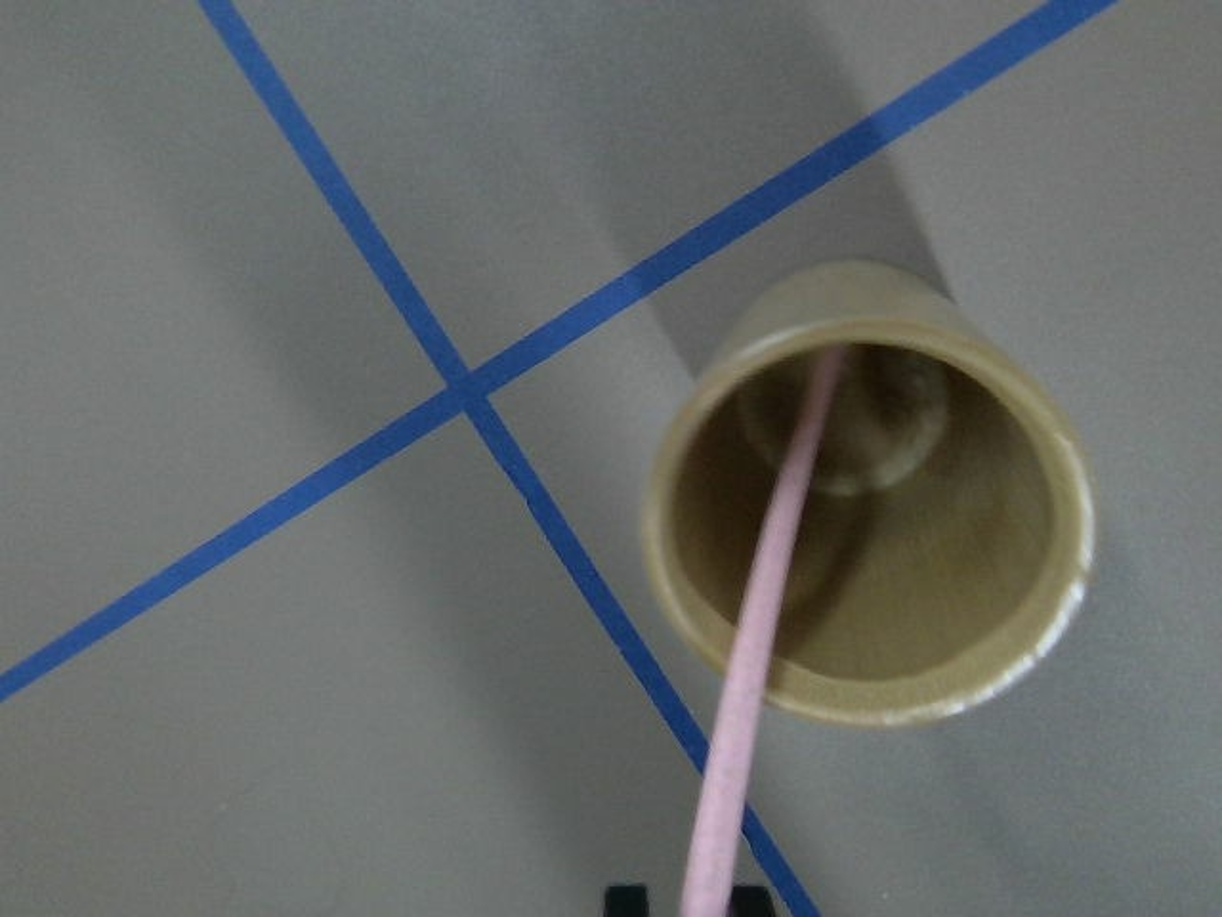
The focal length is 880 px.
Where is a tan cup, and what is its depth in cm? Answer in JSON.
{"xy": [940, 434], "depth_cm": 26.8}
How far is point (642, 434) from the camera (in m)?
0.304
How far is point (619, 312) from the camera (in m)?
0.294
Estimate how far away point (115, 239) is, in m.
0.321
